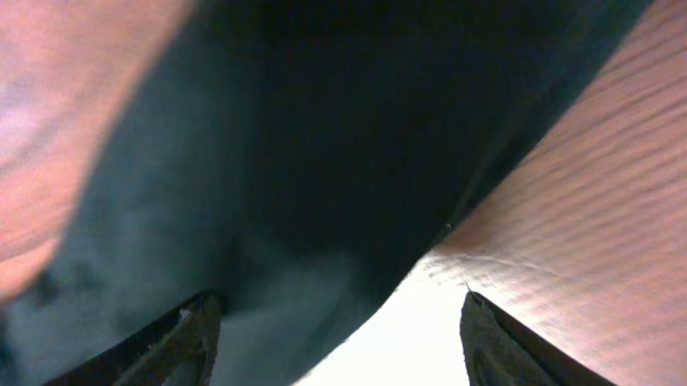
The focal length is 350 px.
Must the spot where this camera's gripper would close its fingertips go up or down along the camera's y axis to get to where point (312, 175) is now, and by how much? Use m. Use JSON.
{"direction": "up", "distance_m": 0.040}

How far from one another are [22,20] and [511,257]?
0.175 meters

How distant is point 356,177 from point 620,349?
9.5 centimetres

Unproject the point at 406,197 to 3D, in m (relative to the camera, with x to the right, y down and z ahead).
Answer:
(0.020, 0.002, 0.105)

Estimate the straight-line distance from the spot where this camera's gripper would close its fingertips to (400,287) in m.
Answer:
0.027

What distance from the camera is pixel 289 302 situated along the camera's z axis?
12.0 centimetres

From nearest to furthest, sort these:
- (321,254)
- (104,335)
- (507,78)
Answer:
(507,78)
(321,254)
(104,335)

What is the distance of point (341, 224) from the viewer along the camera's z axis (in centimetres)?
11.0

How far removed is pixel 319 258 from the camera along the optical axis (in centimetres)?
11.4

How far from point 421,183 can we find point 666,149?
0.207 ft

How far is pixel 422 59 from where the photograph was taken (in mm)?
95

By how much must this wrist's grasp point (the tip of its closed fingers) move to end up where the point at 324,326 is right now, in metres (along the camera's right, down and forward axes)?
(-0.005, 0.012, 0.025)

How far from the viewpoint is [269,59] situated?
0.338 feet

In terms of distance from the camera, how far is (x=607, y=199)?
95 millimetres

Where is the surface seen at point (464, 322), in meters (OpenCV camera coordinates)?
(0.034, 0.036, 0.094)

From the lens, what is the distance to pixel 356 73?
0.099m

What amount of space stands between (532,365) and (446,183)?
0.052m

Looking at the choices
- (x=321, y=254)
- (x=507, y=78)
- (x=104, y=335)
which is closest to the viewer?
(x=507, y=78)

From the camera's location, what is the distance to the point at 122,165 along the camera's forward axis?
0.120m

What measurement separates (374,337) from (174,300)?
7.5 cm

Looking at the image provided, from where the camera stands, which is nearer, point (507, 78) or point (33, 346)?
point (507, 78)

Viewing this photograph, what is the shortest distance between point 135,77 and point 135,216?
48mm

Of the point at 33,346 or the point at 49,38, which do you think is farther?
the point at 33,346

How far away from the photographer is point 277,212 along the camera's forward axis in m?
0.113

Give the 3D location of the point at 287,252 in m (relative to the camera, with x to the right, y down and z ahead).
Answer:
(-0.018, 0.020, 0.115)

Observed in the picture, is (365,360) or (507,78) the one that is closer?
(507,78)

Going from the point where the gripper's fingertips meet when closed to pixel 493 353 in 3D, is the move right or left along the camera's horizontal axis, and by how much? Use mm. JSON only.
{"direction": "right", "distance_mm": 34}
